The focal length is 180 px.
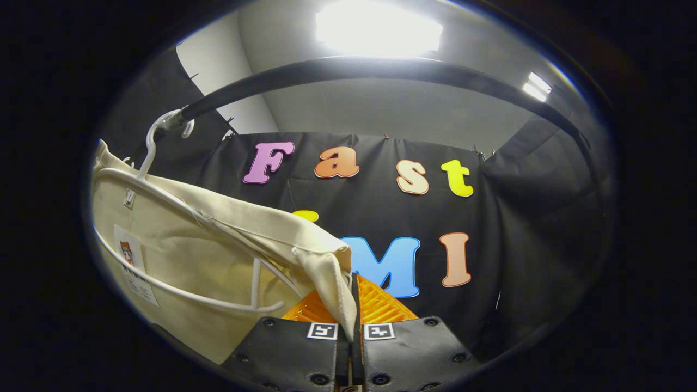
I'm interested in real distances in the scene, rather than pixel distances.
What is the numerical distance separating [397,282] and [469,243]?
402mm

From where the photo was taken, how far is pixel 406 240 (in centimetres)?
67.9

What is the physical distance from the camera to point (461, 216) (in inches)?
28.30

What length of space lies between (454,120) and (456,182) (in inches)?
64.29

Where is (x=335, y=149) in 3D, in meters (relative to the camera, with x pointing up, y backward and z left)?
(0.328, -0.952, 0.080)

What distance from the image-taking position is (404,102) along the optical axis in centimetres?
171.0

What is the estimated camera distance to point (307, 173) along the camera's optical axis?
86.6 centimetres

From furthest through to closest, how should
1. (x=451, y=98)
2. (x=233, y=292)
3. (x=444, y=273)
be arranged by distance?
(x=451, y=98) → (x=444, y=273) → (x=233, y=292)

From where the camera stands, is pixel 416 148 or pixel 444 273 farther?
pixel 416 148

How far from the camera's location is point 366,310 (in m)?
0.085

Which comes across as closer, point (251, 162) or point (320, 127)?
point (251, 162)

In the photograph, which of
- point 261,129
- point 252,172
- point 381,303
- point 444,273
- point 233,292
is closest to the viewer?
point 381,303

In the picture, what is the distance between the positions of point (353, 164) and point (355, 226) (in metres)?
0.378

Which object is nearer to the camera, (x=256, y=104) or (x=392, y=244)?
(x=392, y=244)

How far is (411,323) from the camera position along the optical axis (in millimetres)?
62

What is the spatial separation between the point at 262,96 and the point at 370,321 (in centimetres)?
256.5

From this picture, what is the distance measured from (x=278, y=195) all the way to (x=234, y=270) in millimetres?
711

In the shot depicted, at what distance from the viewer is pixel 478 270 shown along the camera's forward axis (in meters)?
0.580

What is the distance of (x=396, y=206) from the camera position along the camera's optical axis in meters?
0.764

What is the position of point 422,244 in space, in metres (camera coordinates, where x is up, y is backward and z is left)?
(-0.213, -0.666, -0.308)

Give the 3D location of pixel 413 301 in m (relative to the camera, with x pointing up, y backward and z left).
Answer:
(-0.460, -0.549, -0.255)

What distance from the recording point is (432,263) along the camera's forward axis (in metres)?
0.623

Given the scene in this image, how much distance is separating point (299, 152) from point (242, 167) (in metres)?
0.368
